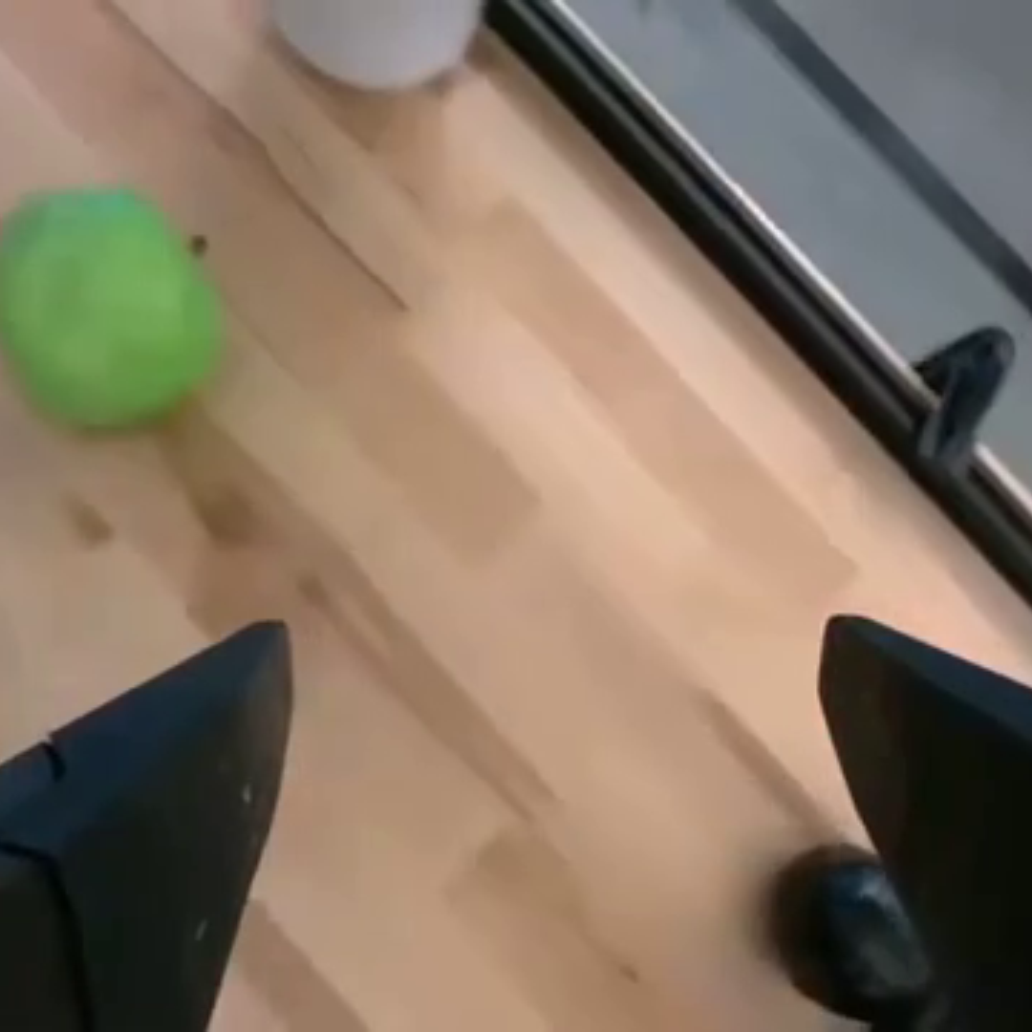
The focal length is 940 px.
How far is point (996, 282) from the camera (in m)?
1.594
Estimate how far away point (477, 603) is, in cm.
35.8
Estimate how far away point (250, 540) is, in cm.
34.6
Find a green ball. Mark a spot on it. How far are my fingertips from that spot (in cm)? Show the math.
Where the fingertips would meet: at (580, 669), depth ~ 10.9 cm
Green ball: at (96, 299), depth ~ 28.5 cm
Ahead = object depth - fingertip depth = 28.5 - 10.9 = 17.6 cm
Right of the fingertips ~ -13.1 cm
Down from the fingertips ~ -8.3 cm
Total distance = sqrt(ahead**2 + right**2 + down**2) = sqrt(17.6**2 + (-13.1)**2 + (-8.3)**2) = 23.5 cm
